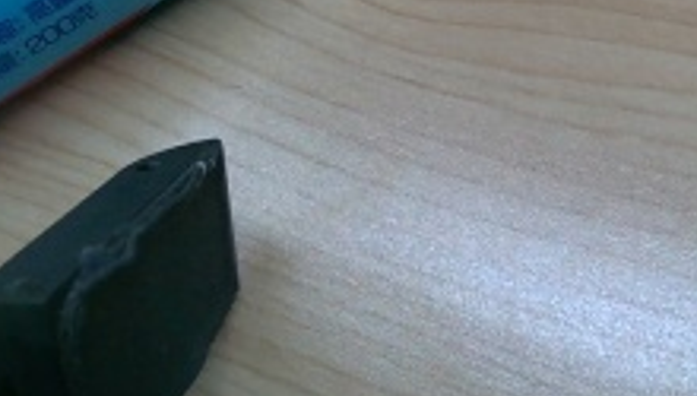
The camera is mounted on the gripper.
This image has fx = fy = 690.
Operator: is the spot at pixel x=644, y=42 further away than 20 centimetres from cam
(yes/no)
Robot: No
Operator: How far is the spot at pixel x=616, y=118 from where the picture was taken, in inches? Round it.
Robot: Roughly 4 inches
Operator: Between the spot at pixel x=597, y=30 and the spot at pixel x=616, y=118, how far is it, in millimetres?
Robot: Roughly 18 millimetres
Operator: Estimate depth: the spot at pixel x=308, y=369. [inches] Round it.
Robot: Roughly 4 inches
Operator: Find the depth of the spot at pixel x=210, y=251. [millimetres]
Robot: Roughly 87 millimetres
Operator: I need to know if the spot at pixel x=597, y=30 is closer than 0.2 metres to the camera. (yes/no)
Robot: Yes
